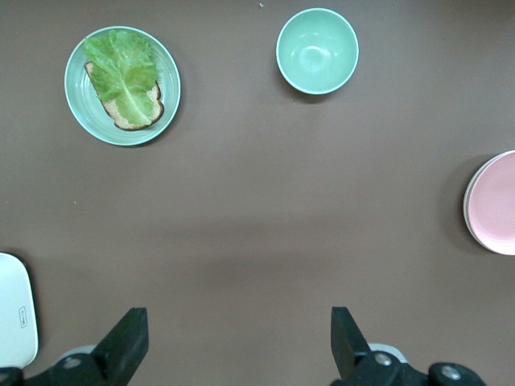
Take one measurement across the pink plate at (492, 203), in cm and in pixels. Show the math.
Real size ≈ 16.5 cm
Edge pixels: (488, 160), (488, 249)
Apparent size = 249 − 160 = 89 px
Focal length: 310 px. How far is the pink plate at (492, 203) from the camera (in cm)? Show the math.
Distance from the camera = focal length × real size ÷ apparent size = 310 × 16.5 ÷ 89 = 57.5 cm
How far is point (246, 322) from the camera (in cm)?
61.9
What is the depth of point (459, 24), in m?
0.55
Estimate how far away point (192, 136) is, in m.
0.57
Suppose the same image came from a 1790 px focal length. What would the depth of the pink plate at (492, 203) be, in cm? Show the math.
Distance from the camera = focal length × real size ÷ apparent size = 1790 × 16.5 ÷ 89 = 331.9 cm
